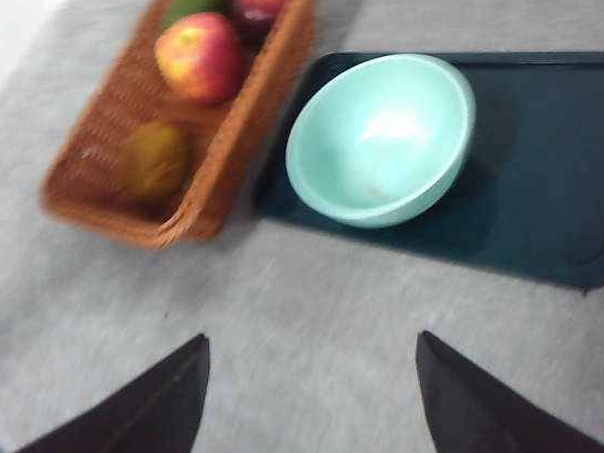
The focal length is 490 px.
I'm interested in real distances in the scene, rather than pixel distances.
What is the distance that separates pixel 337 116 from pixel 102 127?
0.25 meters

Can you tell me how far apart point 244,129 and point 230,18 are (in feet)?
0.41

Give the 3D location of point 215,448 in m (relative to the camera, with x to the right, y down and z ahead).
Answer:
(-0.059, 0.150, 0.335)

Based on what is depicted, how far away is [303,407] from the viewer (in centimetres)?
32.0

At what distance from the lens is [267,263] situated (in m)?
0.38

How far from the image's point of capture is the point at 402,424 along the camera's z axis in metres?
0.29

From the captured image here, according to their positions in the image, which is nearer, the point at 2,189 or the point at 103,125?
the point at 103,125

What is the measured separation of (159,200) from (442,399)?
0.39 meters

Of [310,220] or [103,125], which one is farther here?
[103,125]

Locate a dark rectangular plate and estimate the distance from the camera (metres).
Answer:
(565, 166), 0.307 metres

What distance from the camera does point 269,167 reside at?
42.0cm

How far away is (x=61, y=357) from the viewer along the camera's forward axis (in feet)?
1.43

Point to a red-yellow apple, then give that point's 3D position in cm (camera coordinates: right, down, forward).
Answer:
(200,58), at (-8.5, -14.2, 42.1)

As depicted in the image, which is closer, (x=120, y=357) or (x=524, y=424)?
(x=524, y=424)

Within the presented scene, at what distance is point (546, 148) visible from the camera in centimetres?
31.8

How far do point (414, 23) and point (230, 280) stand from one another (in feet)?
0.87

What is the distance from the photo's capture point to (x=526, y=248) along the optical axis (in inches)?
11.66

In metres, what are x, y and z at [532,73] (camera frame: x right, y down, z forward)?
(0.161, -0.107, 0.346)

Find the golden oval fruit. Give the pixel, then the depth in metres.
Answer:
(157, 159), 0.431 metres

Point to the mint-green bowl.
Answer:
(381, 138)

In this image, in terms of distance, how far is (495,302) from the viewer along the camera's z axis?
29.5 cm
